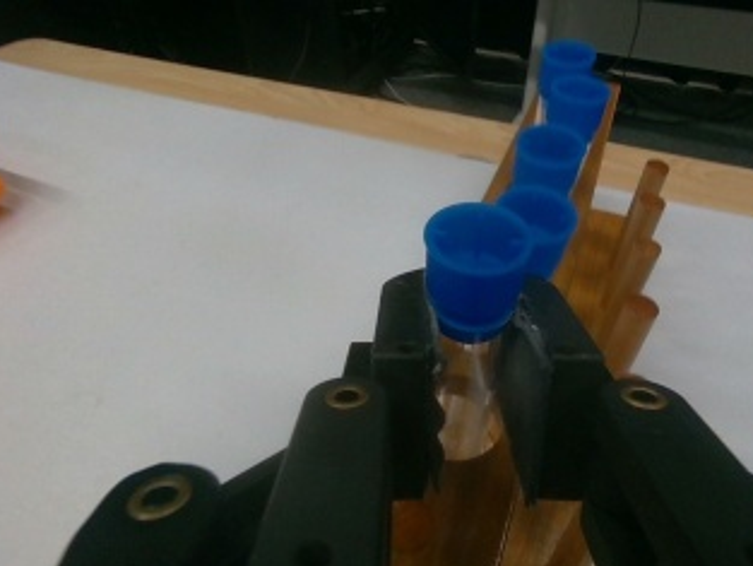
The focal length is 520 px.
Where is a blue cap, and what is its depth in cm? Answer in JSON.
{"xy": [475, 234], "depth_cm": 7.3}
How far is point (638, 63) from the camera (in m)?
1.864
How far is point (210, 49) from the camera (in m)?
1.463
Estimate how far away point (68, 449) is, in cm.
20.4
